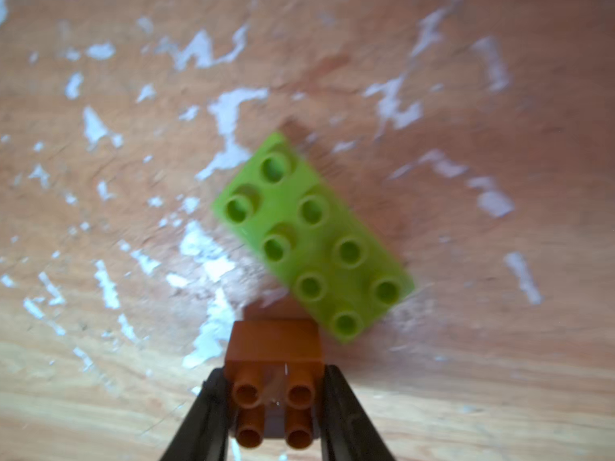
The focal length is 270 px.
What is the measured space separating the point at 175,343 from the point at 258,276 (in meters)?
0.050

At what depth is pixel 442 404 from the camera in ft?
0.369

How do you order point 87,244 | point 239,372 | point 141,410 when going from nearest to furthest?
point 239,372 → point 87,244 → point 141,410

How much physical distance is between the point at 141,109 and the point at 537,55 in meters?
0.122

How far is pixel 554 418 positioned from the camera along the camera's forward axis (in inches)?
4.40

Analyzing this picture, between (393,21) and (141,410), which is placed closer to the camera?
(393,21)

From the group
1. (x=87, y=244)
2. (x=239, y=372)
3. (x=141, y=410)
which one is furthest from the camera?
(x=141, y=410)

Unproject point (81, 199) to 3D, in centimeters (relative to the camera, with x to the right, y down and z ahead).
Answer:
(-9.1, -1.1, 9.8)

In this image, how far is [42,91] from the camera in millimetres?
88

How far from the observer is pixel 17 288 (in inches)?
4.31

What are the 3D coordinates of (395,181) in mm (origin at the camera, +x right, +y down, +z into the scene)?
(28, -15, 92)

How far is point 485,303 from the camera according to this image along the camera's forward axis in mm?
102

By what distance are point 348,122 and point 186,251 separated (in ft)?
0.241

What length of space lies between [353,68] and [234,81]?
0.123ft

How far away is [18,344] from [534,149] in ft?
0.735

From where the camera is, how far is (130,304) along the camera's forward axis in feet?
0.356

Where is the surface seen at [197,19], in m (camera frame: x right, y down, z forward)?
(-0.035, -0.063, 0.081)

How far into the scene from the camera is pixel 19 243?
0.340 feet

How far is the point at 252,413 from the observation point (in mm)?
80

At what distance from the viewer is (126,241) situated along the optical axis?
0.101 meters

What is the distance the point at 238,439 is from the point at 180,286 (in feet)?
0.180

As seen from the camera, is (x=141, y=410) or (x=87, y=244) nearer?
(x=87, y=244)

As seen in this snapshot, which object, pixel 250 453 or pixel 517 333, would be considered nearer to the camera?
pixel 517 333
